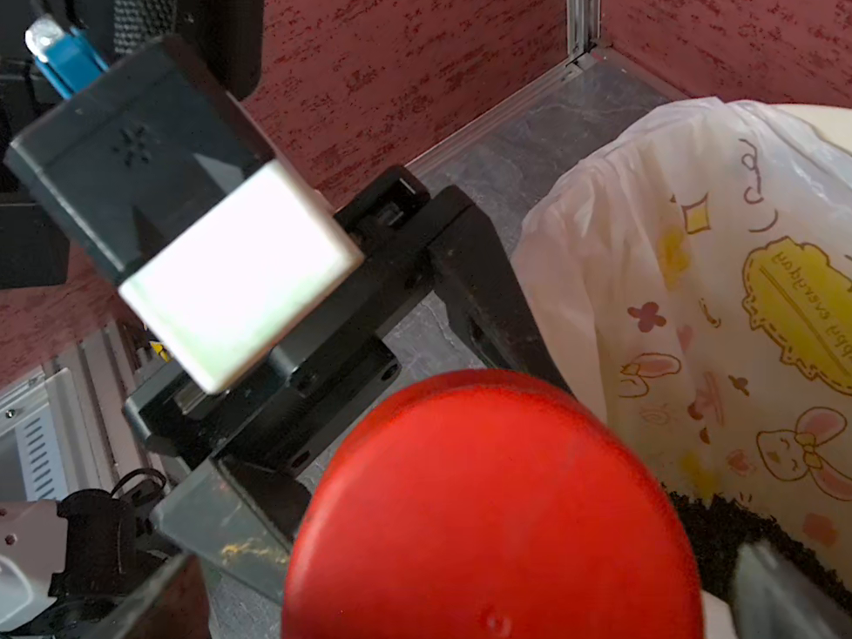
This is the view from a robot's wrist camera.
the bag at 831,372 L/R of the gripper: right
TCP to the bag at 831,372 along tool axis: 23 cm
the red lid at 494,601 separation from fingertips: 1 cm
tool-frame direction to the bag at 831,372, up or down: down
